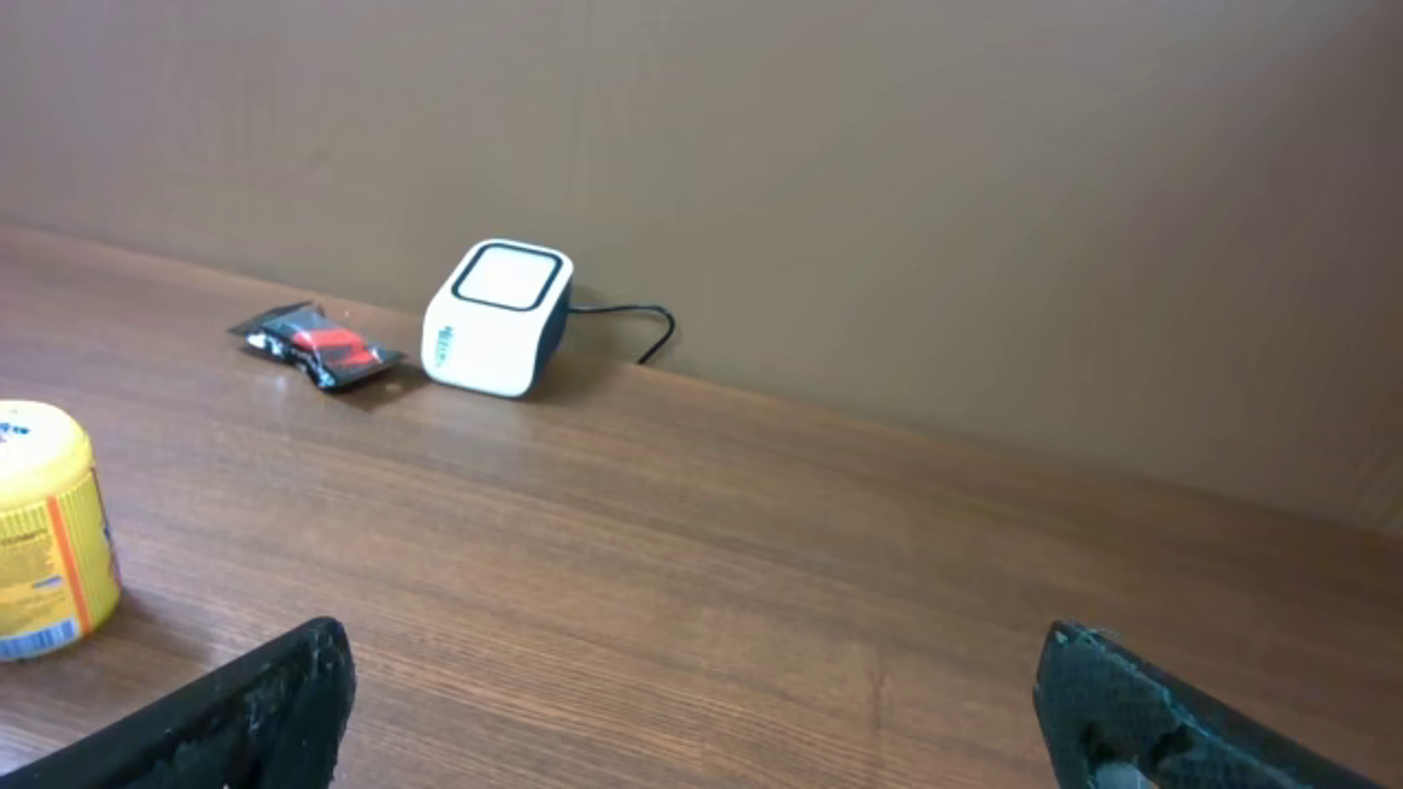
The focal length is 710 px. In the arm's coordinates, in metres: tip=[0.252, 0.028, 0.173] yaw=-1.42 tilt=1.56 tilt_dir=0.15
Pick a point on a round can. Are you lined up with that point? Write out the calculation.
Round can: at (60, 581)
Going straight down, the gripper lands: below the picture
Error right in the picture ≈ -0.227 m
Error up in the picture ≈ 0.148 m
Picture right, in the arm's axes = (cos(yaw), sin(yaw)) = (cos(-1.42), sin(-1.42)) = (0.150, -0.989)
Picture up, in the arm's axes = (-sin(yaw), cos(yaw)) = (0.989, 0.150)
Move = error right × picture right + error up × picture up = -0.227 × (0.150, -0.989) + 0.148 × (0.989, 0.150) = (0.112, 0.247) m
New position = tip + move = (0.252, 0.028) + (0.112, 0.247) = (0.364, 0.275) m
Distance to move = √(0.112² + 0.247²) = 0.271 m
Lined up (within 0.02 m)? 0.271 ≥ 0.02, so no
